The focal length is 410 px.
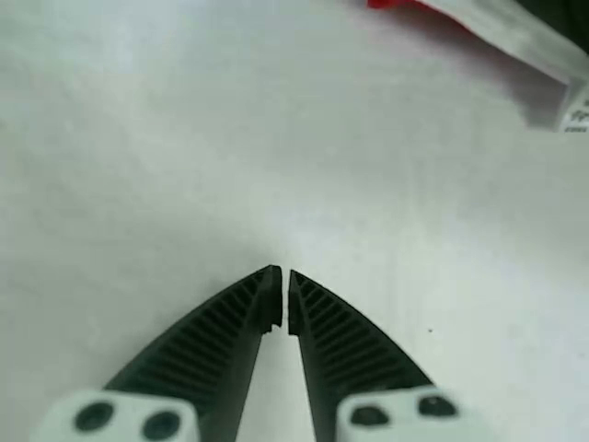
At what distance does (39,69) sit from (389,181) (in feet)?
0.368

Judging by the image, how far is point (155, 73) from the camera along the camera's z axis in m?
0.127

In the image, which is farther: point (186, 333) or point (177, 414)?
point (186, 333)

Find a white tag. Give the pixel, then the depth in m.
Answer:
(574, 115), 0.128 m

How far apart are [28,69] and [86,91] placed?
18 mm

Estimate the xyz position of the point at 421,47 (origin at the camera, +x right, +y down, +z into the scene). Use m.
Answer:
(0.038, -0.057, 0.136)

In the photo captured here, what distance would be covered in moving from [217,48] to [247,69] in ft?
0.036

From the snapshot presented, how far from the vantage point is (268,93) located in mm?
131

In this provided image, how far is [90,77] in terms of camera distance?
125 millimetres

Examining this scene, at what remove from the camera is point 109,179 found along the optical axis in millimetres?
126

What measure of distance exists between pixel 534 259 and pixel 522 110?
0.165ft

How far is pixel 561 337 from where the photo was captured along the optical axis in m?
0.142

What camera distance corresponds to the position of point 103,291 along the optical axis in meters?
0.125

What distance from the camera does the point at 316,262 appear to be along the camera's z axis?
0.435 ft

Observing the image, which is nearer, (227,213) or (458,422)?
(458,422)

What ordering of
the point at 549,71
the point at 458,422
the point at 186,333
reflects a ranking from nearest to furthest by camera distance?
the point at 458,422 < the point at 186,333 < the point at 549,71

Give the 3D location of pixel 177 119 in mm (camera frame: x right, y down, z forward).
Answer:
(-39, -31, 128)

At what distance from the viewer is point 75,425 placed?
0.222 ft
